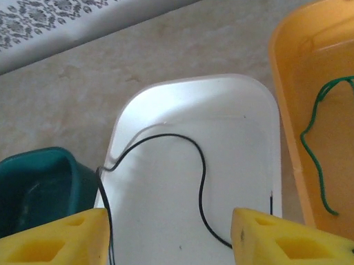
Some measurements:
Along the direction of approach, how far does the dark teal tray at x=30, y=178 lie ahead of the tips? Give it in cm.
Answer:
23.3 cm
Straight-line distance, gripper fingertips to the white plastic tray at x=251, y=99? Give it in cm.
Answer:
19.1 cm
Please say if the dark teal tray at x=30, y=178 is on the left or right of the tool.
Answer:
left
